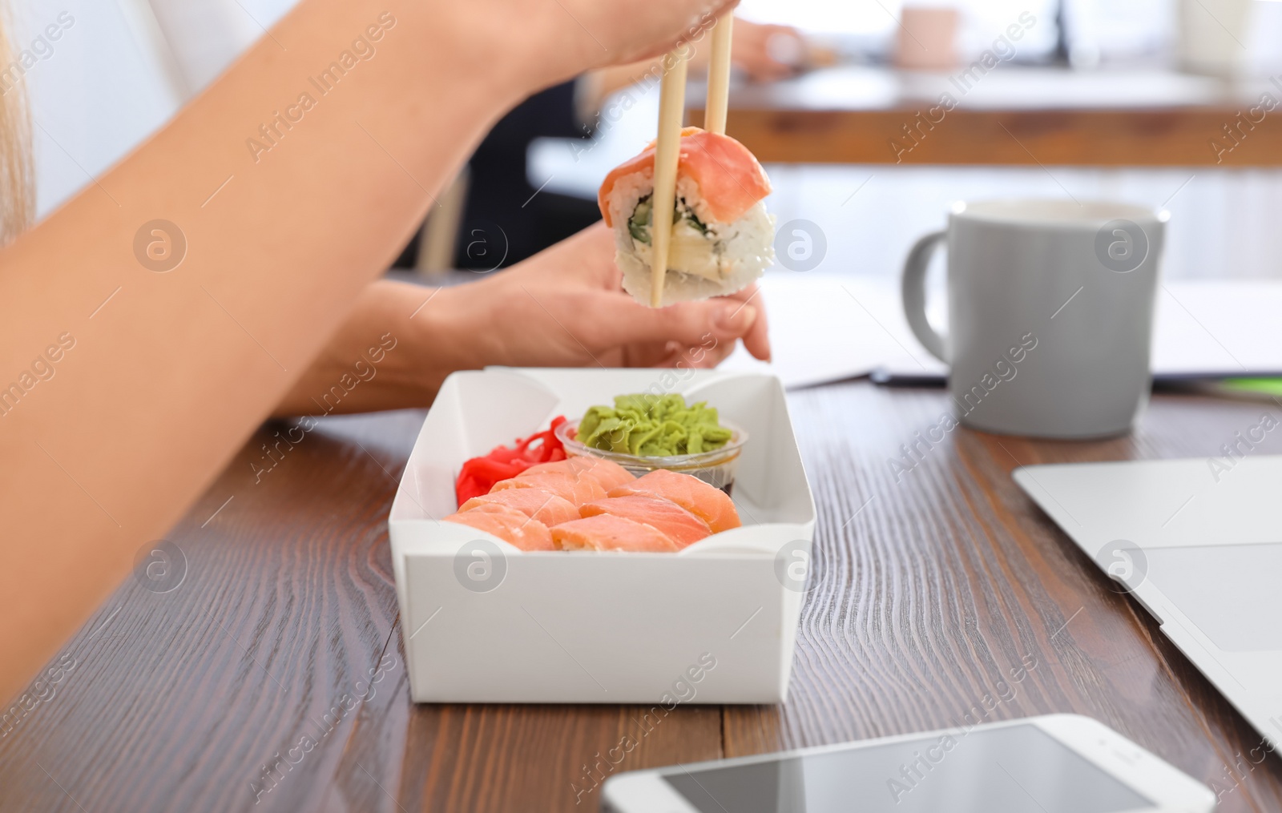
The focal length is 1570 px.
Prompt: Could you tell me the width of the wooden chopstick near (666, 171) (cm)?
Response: Close to 0.6 cm.

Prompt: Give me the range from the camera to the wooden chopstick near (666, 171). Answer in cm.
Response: It's about 46.1 cm away.

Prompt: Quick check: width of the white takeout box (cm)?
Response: Probably around 10.8 cm.

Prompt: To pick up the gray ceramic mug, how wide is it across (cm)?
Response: 9.5 cm wide.

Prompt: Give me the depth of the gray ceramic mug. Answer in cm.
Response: Roughly 61.8 cm from the viewpoint.

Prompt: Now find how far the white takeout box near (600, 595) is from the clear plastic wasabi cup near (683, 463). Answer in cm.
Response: About 11.5 cm apart.

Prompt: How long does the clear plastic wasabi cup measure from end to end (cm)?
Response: It's 6.1 cm long.

